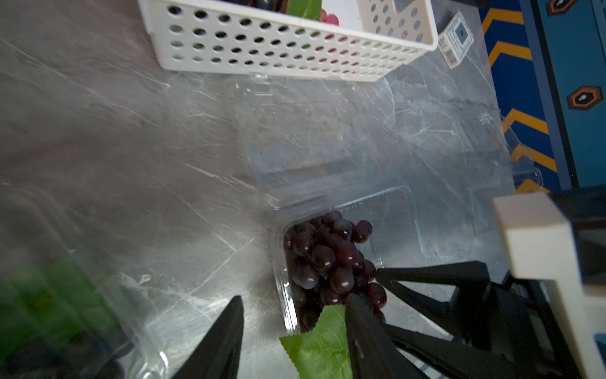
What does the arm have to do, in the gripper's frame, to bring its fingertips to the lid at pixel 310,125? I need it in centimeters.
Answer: 2 cm right / 4 cm up / 19 cm forward
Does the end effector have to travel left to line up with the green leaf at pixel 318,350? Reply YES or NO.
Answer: NO
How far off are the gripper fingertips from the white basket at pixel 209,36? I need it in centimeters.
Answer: 17 cm
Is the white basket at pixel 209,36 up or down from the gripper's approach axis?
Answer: up
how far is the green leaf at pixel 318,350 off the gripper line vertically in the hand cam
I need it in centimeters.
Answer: 8 cm down
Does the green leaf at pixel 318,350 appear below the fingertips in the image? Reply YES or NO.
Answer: YES
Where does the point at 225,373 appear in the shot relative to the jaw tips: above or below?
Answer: below
